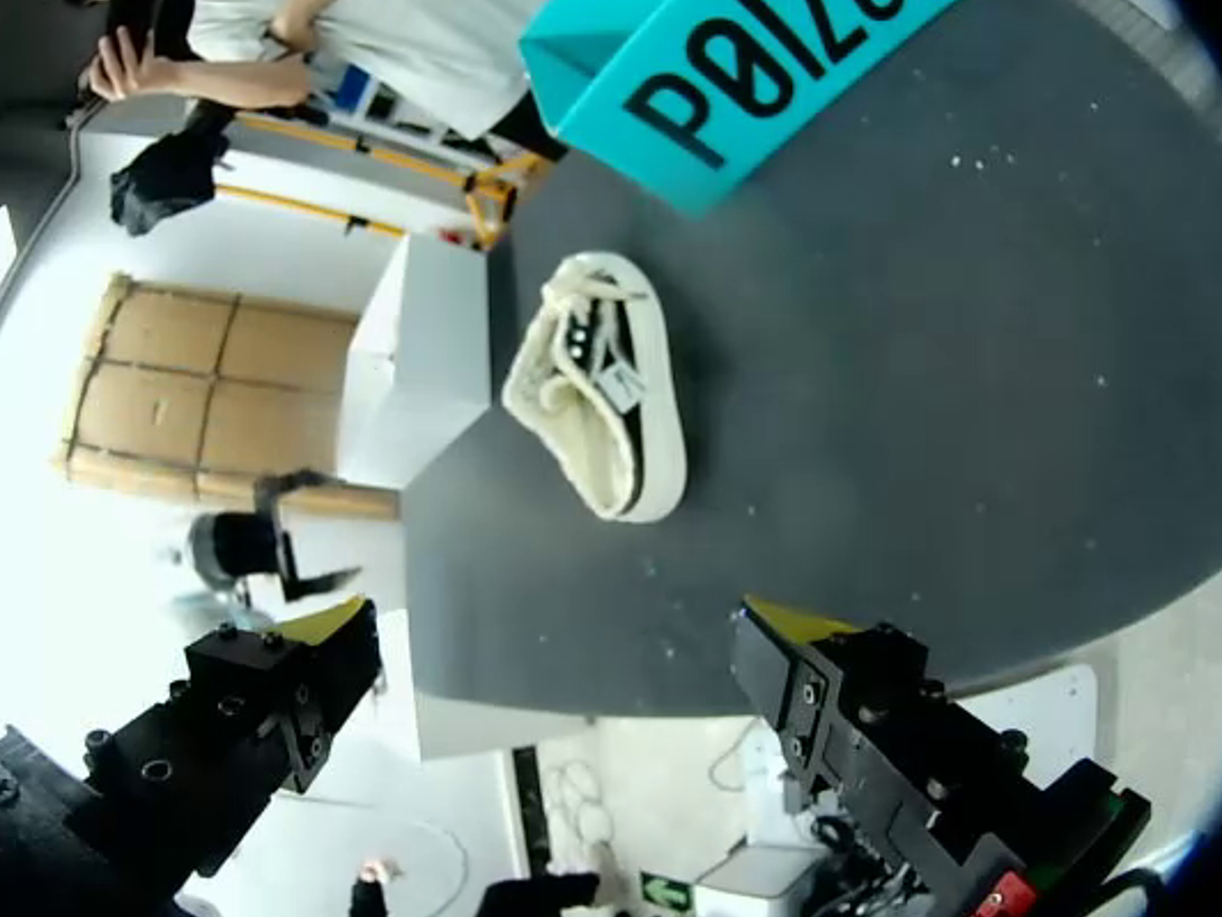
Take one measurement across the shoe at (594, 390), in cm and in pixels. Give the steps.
True size ≈ 13.4 cm
Edge pixels: (506, 405), (670, 379)
Size in the image = √((670 − 506)² + (405 − 379)²) = 166 px
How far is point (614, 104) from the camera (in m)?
0.278
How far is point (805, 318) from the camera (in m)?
0.290
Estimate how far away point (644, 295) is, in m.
0.398
